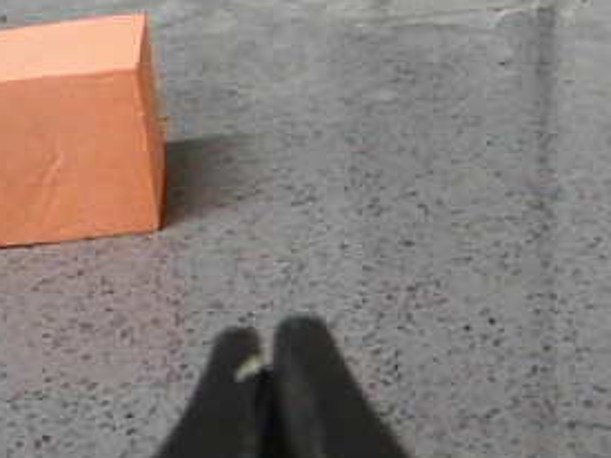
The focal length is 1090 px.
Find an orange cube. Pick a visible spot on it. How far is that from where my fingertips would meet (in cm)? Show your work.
Where the fingertips would meet: at (294, 408), depth: about 11.7 cm
Orange cube: at (58, 132), depth: about 35.4 cm
Forward = object depth - fingertip depth = 35.4 - 11.7 = 23.7 cm
Right of the fingertips: about -7.0 cm
Down from the fingertips: about -2.4 cm
Straight-line distance = sqrt(forward^2 + right^2 + down^2) = sqrt(23.7^2 + (-7.0)^2 + (-2.4)^2) = 24.8 cm
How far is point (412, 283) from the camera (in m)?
0.32
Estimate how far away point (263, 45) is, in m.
0.55
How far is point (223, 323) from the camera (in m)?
0.31
